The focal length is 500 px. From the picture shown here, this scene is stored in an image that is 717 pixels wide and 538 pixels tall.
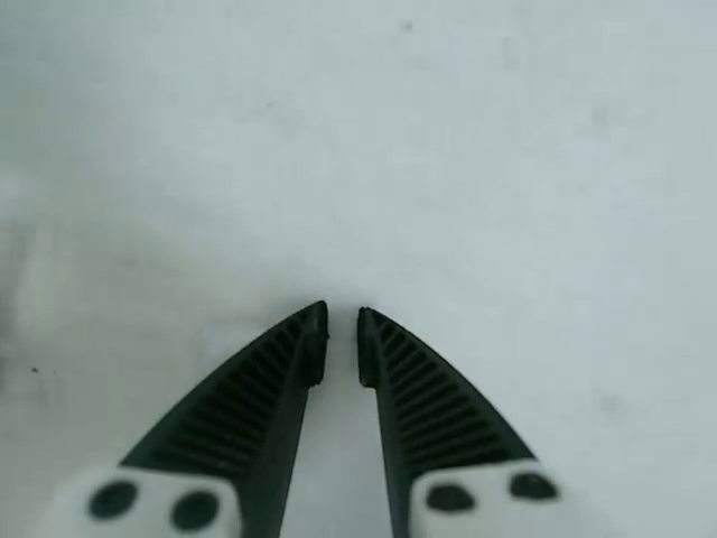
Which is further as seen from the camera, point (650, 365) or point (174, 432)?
point (650, 365)

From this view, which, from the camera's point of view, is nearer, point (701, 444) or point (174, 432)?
point (174, 432)

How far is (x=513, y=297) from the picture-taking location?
0.148 m

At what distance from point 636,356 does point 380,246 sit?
8.6cm

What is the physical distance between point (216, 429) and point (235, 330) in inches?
2.14

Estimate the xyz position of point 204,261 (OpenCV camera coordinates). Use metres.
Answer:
(-0.045, -0.002, 0.139)

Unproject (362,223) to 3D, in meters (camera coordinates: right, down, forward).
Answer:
(-0.002, -0.013, 0.140)

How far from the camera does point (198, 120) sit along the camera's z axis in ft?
0.427

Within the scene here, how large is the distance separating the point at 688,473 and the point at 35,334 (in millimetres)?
204

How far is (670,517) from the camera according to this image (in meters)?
0.168

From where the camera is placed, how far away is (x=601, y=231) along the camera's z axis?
0.478 ft

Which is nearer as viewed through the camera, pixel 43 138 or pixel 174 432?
pixel 174 432

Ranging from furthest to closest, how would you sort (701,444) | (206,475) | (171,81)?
(701,444)
(171,81)
(206,475)

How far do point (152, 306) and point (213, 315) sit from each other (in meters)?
0.016

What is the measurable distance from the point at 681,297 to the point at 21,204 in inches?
7.37

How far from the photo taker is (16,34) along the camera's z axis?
12.3 cm

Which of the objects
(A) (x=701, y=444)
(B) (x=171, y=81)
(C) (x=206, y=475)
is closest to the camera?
(C) (x=206, y=475)

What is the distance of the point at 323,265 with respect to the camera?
0.141m

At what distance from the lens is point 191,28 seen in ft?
0.412

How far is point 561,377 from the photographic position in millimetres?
155

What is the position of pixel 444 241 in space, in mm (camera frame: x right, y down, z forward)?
(22, -8, 143)

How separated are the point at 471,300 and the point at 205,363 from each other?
0.258 feet

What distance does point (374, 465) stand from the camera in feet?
0.512
